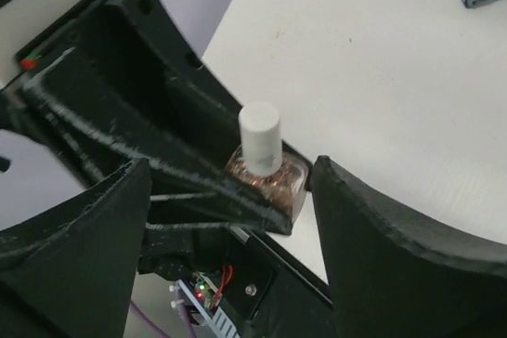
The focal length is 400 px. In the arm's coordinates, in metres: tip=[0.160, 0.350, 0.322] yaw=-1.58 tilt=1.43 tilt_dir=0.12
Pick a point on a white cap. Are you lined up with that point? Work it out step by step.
White cap: at (258, 117)
Going straight down, the gripper lands at: (279, 184)
Error right in the image ≈ 0.014 m (as if seen from straight overhead; perspective puts the point's pixel left of the landing spot)
Error up in the image ≈ 0.015 m
Image right, in the arm's axes = (cos(yaw), sin(yaw)) = (cos(-1.58), sin(-1.58)) = (-0.009, -1.000)
Image up, in the arm's axes = (-sin(yaw), cos(yaw)) = (1.000, -0.009)
Move = error right × image right + error up × image up = 0.014 × (-0.009, -1.000) + 0.015 × (1.000, -0.009) = (0.015, -0.014) m
Target = tip + move = (0.160, 0.350) + (0.015, -0.014) = (0.175, 0.336) m
Length of the move = √(0.015² + (-0.014)²) = 0.021 m
Lined up (within 0.02 m)? 0.021 ≥ 0.02, so no
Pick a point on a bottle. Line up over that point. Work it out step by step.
Bottle: at (260, 165)
Going straight down, the gripper lands at: (279, 184)
Error right in the image ≈ 0.000 m
Error up in the image ≈ 0.005 m
Image right, in the arm's axes = (cos(yaw), sin(yaw)) = (cos(-1.58), sin(-1.58)) = (-0.009, -1.000)
Image up, in the arm's axes = (-sin(yaw), cos(yaw)) = (1.000, -0.009)
Move = error right × image right + error up × image up = 0.000 × (-0.009, -1.000) + 0.005 × (1.000, -0.009) = (0.005, 0.000) m
Target = tip + move = (0.160, 0.350) + (0.005, 0.000) = (0.165, 0.350) m
Length of the move = √(0.005² + 0.000²) = 0.005 m
Already lined up (within 0.02 m)? 0.005 < 0.02, so yes
